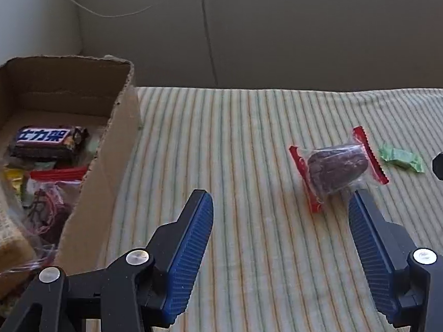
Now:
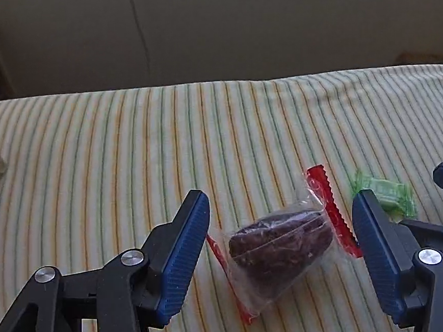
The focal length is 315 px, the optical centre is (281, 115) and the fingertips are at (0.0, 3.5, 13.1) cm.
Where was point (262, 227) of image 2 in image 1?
[327, 150]
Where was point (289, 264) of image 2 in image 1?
[343, 171]
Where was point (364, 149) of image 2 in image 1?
[389, 134]
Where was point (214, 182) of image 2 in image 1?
[295, 142]
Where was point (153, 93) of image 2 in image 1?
[251, 91]
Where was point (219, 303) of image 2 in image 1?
[297, 200]
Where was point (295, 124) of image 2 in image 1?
[344, 116]
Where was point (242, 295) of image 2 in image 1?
[313, 188]
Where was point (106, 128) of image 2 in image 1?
[221, 108]
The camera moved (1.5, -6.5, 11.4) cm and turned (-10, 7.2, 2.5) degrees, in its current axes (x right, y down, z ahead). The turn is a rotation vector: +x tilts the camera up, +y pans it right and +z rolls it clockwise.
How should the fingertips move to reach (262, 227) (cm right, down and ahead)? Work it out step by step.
In image 1: (327, 150)
Lens distortion: small
Corrected for the turn = (327, 150) rotated by (10, -7.2, -2.5) degrees = (287, 94)
Shift in y = 94 - 227 = -133 px
Pixels from centre = 94 - 115 = -21 px
Depth = (focal length · move down - pixels from centre · move ahead) / shift = (315 · (-6.5) - (-21) · 11.4) / (-133) = (-2047.5 - (-239.4)) / (-133) = -1808.1 / (-133) = 13.6 cm
Right of the camera ≈ -0.9 cm
Down from the camera ≈ 5.1 cm
From the fingertips = (right, down, depth) - fingertips = (-0.9, 5.1, 13.6) - (0.0, 3.5, 13.1) = (-0.9, 1.6, 0.5) cm
Is that point where the fingertips would close? maybe
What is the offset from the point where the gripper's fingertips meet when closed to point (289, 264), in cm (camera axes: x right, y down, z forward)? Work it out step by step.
In image 1: (343, 171)
Lens distortion: large, but it has little effect on this depth
Corrected for the turn = (343, 171) rotated by (10, -7.2, -2.5) degrees = (303, 113)
Shift in y = 113 - 264 = -151 px
Pixels from centre = 113 - 115 = -2 px
Depth = (focal length · move down - pixels from centre · move ahead) / shift = (315 · (-6.5) - (-2) · 11.4) / (-151) = (-2047.5 - (-22.8)) / (-151) = -2024.7 / (-151) = 13.4 cm
Right of the camera ≈ 0.4 cm
Down from the camera ≈ 6.9 cm
From the fingertips = (right, down, depth) - fingertips = (0.4, 6.9, 13.4) - (0.0, 3.5, 13.1) = (0.4, 3.4, 0.3) cm
Is that point where the fingertips would close? no
